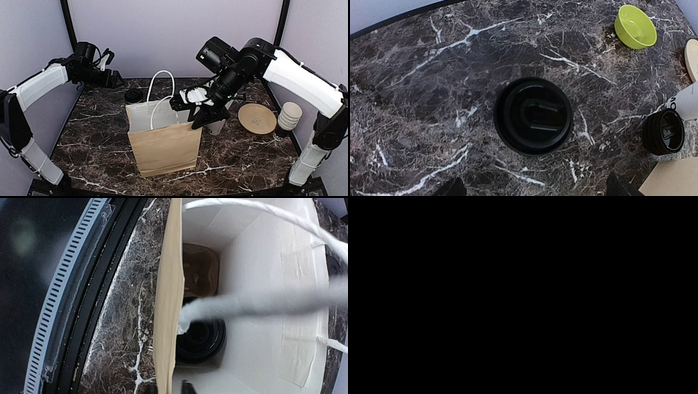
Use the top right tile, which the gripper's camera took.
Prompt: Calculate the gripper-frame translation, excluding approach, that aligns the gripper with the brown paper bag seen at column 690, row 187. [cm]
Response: right: 24.0, down: 14.3

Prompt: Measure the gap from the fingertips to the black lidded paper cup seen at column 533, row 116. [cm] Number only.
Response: 11.1

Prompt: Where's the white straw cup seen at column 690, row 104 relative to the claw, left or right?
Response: right

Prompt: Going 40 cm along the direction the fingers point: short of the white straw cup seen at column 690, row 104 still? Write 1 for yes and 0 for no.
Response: 0

